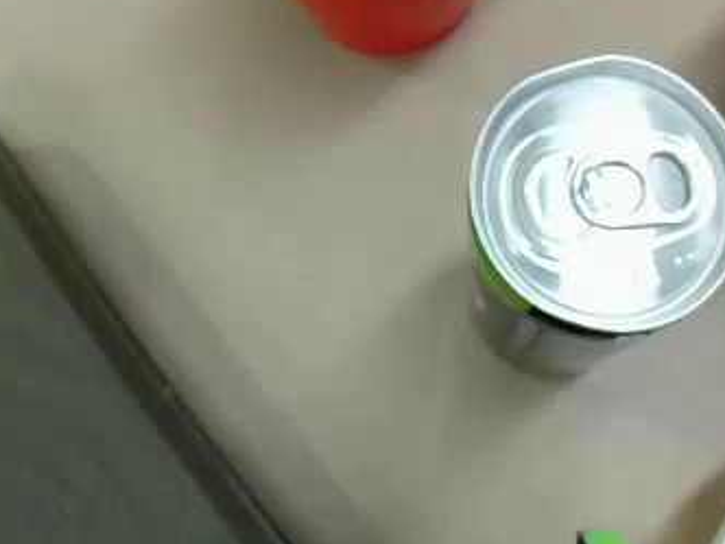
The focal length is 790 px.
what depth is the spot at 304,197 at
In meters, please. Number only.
0.251
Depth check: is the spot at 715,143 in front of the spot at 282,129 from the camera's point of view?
yes
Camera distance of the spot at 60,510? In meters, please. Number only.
0.225
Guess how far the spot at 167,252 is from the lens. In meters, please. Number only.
0.246
